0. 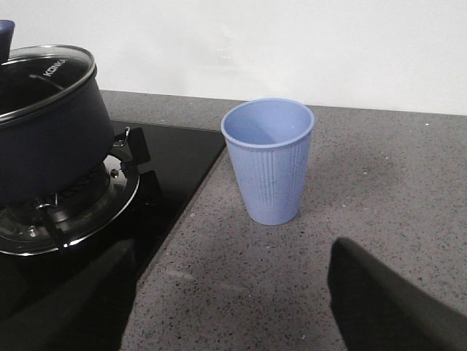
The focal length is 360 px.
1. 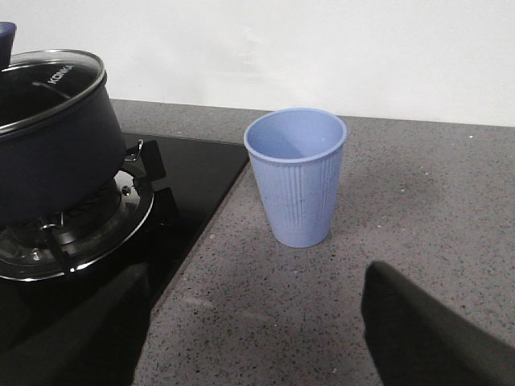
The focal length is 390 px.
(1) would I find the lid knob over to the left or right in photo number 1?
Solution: left
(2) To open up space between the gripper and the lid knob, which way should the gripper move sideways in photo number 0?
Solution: right
